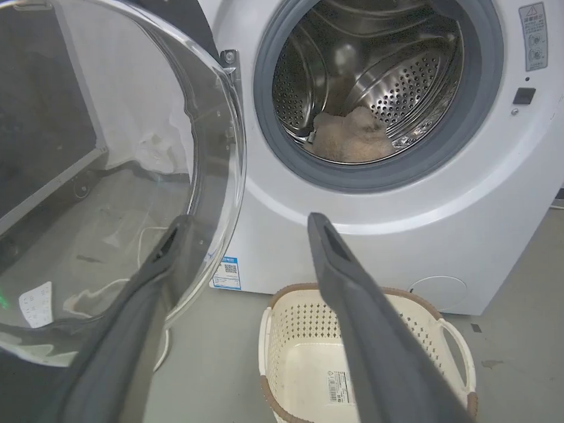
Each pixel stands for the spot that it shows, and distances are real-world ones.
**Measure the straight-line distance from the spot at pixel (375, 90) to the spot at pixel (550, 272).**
about 0.655 m

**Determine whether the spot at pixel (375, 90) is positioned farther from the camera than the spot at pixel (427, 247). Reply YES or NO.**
YES

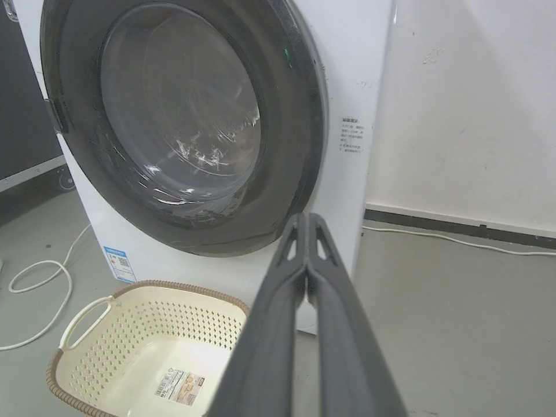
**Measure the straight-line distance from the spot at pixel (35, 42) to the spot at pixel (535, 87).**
about 1.102 m

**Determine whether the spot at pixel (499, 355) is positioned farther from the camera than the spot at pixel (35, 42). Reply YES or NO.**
YES

